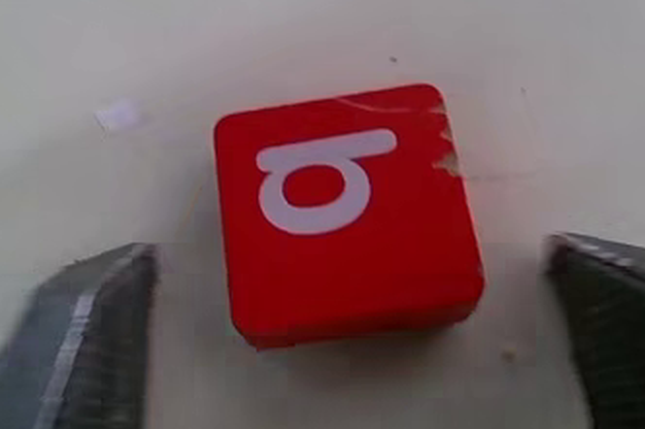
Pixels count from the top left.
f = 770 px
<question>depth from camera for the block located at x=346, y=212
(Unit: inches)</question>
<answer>3.9 inches.</answer>
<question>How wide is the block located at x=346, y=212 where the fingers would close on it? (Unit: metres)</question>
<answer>0.031 metres.</answer>
